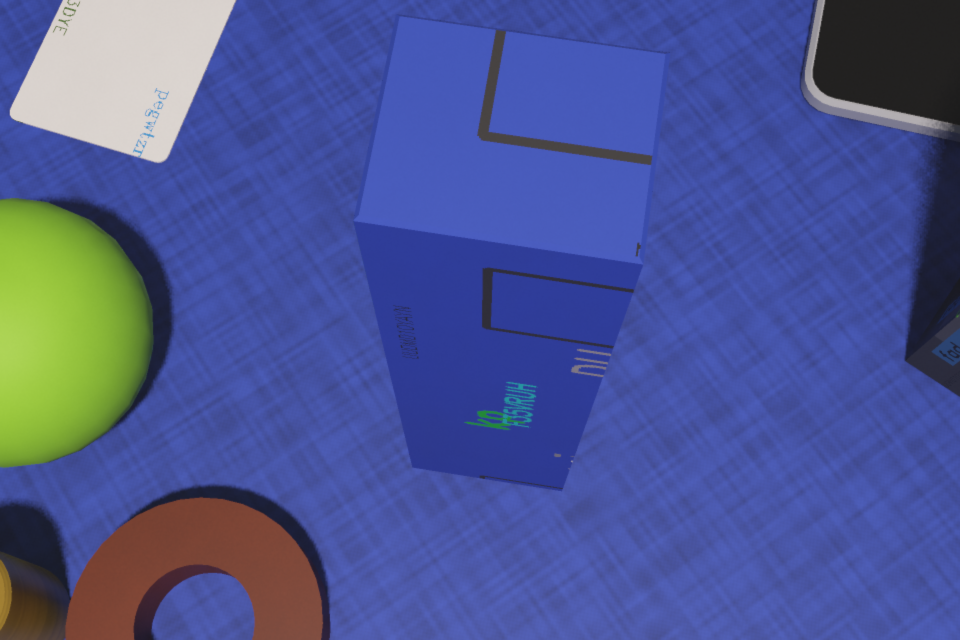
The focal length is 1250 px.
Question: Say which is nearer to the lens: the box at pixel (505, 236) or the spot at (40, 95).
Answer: The box at pixel (505, 236) sits closer.

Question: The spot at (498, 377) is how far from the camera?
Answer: Depth: 25.7 centimeters.

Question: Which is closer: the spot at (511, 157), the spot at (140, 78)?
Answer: The spot at (511, 157), it seems.

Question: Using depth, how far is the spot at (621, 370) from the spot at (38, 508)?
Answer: 17.4 centimeters or so.

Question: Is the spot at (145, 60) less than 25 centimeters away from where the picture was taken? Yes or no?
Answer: no

